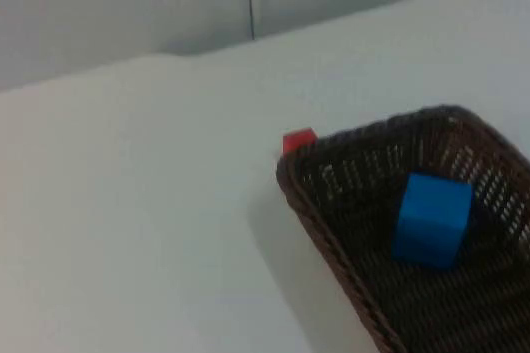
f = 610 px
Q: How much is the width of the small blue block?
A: 4.9 cm
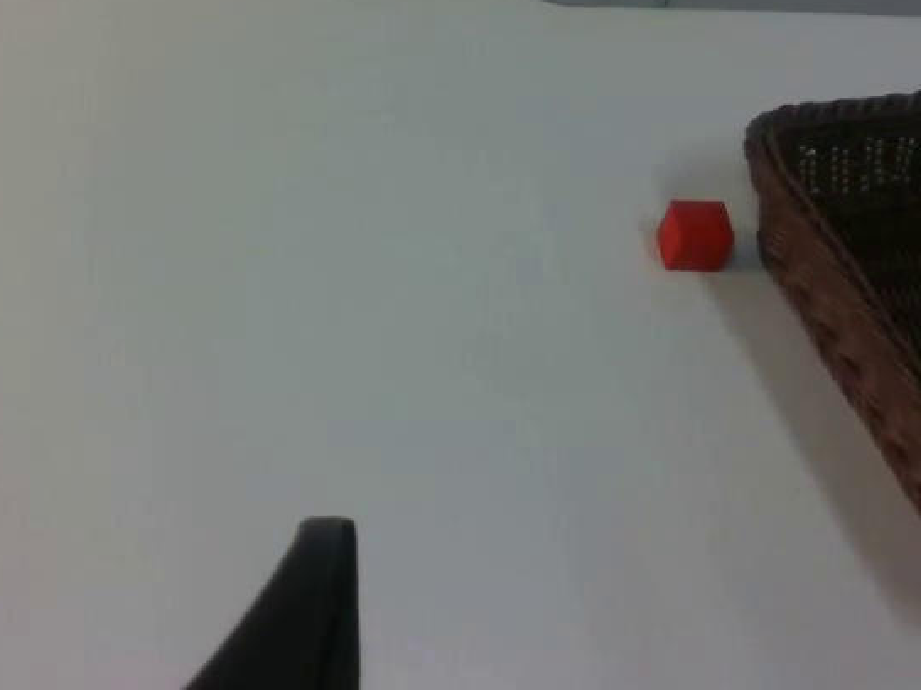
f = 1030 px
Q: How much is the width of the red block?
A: 3.8 cm
